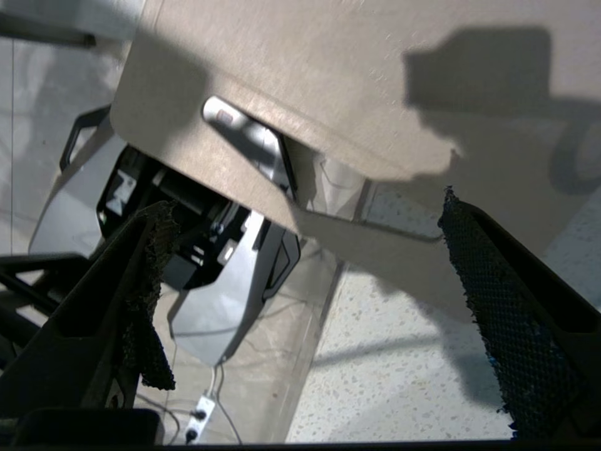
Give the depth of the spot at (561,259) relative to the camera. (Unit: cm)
25.0
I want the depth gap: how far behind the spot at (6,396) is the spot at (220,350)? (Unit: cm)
89.6
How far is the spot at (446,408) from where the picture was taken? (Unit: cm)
26.8
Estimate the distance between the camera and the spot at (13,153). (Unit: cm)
108.5
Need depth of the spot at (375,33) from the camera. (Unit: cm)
21.4
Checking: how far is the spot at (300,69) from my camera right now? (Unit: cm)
22.3
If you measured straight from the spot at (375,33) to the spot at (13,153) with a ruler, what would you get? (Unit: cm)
122.7
